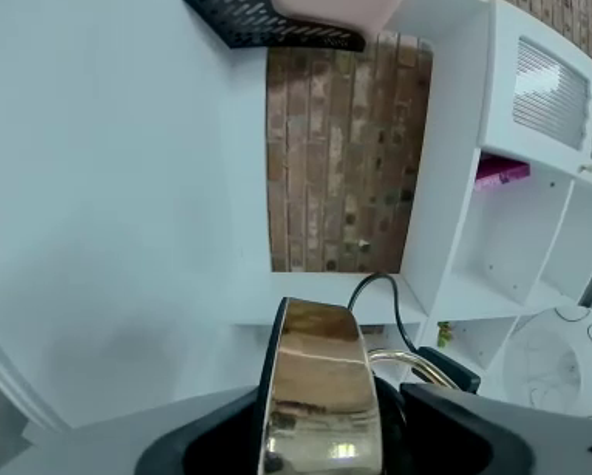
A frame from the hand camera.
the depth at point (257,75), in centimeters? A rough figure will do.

That's 55 cm.

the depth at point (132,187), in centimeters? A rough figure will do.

That's 28 cm.

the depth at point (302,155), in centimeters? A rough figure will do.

That's 70 cm.

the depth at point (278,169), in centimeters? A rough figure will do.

That's 72 cm.

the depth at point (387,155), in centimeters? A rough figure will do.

That's 67 cm.

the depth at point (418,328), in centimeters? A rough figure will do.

That's 51 cm.

